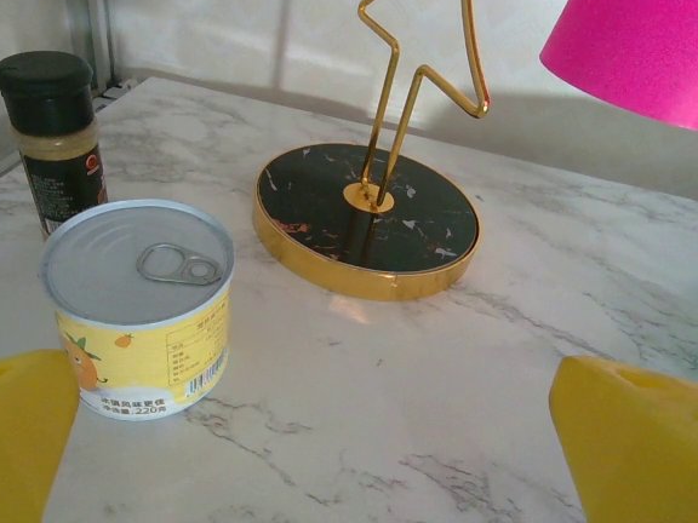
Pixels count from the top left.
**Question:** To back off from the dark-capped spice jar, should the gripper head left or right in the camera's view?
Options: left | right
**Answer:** right

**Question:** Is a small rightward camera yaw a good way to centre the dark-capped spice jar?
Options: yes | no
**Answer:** no

